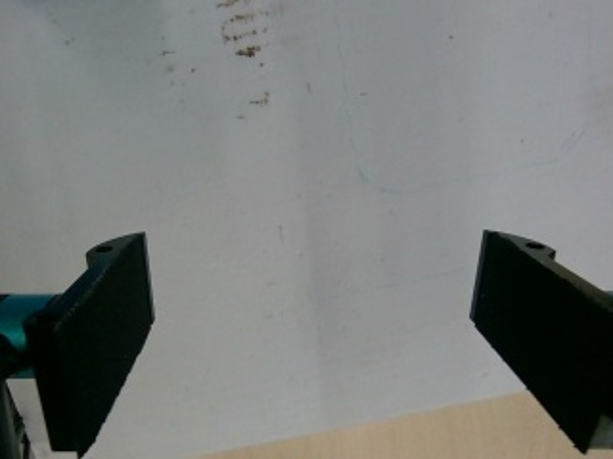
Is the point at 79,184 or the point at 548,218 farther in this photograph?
the point at 548,218

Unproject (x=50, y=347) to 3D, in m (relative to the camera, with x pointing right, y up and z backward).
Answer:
(-0.039, -0.018, -0.060)

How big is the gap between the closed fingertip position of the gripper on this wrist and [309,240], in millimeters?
205

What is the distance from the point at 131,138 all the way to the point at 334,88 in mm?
147

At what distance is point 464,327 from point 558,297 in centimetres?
29.5

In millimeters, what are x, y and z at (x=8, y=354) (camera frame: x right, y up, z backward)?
(-49, -21, -64)

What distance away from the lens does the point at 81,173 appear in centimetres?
28.1

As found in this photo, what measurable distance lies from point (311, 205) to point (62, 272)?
0.193 m

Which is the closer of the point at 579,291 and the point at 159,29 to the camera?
the point at 579,291

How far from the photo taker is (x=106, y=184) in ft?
0.937

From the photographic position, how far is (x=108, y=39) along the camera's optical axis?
0.264m

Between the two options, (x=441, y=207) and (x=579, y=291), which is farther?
(x=441, y=207)

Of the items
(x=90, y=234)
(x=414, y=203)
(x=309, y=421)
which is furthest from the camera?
(x=309, y=421)

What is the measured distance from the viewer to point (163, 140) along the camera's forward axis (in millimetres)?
285

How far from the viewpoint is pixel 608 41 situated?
0.317 meters

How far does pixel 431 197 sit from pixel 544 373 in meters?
0.249

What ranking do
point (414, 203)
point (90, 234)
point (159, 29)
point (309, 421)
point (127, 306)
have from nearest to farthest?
point (127, 306)
point (159, 29)
point (90, 234)
point (414, 203)
point (309, 421)

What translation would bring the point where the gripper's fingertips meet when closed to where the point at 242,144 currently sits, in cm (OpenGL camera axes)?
(-4.4, 6.7, -18.1)

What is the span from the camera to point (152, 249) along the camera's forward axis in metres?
0.302

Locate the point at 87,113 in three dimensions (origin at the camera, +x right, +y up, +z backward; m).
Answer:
(-0.151, 0.080, -0.273)

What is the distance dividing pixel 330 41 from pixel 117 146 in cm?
16.4

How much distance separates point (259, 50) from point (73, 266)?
207 mm

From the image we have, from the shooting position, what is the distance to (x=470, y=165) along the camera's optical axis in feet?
1.060

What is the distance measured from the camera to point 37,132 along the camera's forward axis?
27.1 cm

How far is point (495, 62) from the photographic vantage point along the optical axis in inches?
12.11

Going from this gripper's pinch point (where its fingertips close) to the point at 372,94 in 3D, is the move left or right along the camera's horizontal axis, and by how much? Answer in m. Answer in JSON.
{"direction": "right", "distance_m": 0.048}

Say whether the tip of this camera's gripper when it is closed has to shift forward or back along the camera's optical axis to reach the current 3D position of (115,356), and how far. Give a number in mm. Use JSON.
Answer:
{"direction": "back", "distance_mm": 32}
